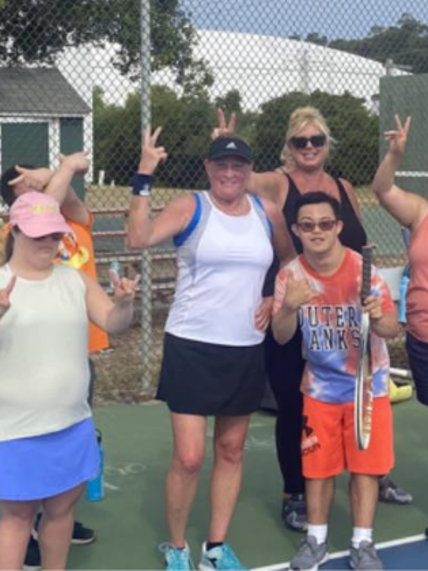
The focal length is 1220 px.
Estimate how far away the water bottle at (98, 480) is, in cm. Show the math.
Edges: (99, 430), (94, 502)
Real size: about 30.9 cm
Size in the image = sqrt((99 - 94)^2 + (502 - 430)^2) = 72 px
Depth = focal length * real size / size in the image = 1220 * 30.9 / 72 = 523.6 cm
